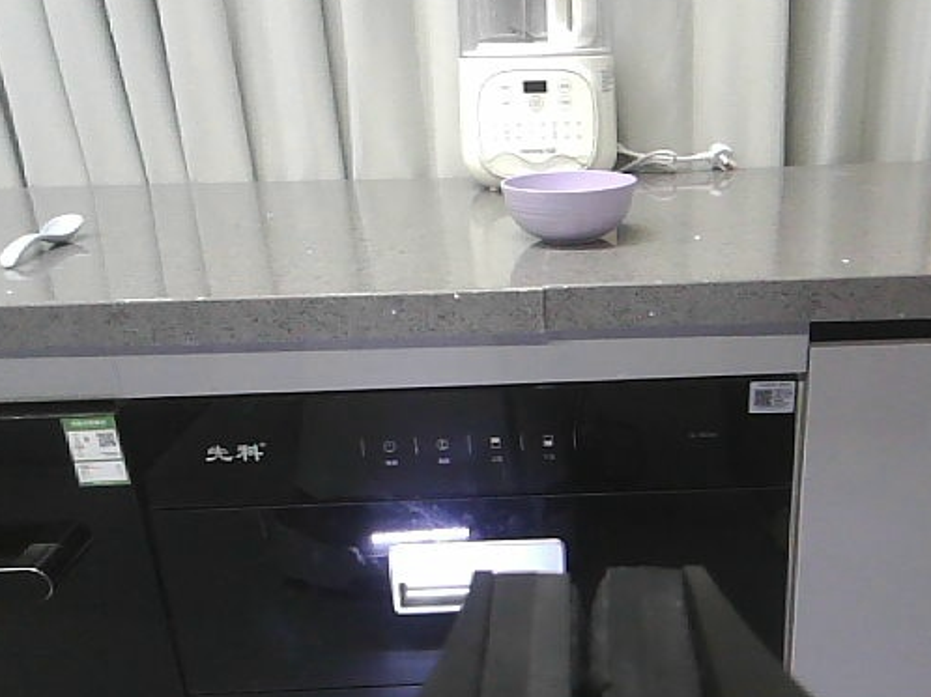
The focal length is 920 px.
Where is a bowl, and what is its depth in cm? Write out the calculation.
Position in the image: (569, 204)
Edges: (507, 207), (629, 207)
Size in the image = 629 - 507 = 122 px
Physical size ≈ 11.7 cm
Depth = focal length × physical size / size in the image = 920 × 11.7 / 122 = 88.2 cm
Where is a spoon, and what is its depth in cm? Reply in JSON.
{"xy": [40, 240], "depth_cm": 93.9}
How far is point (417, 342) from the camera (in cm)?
79.1
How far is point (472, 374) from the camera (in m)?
0.81
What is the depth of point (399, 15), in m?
1.31
